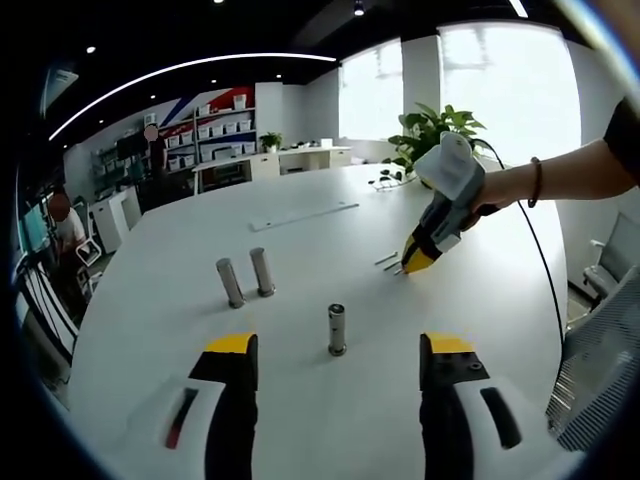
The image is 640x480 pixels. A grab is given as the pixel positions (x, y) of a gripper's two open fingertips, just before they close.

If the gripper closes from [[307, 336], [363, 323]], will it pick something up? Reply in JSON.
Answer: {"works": true}

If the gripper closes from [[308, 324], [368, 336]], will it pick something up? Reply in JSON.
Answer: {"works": true}

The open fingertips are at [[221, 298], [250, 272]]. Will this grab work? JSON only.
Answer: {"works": false, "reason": "blocked"}

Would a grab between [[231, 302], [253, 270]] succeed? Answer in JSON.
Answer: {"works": false, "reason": "slips"}

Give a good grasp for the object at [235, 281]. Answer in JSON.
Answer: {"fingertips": [[215, 288], [244, 277]]}

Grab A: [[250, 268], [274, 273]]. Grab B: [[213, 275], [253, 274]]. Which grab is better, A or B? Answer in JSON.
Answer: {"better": "A", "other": "finger_hits_object"}

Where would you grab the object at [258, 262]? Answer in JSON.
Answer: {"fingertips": [[250, 272], [273, 269]]}

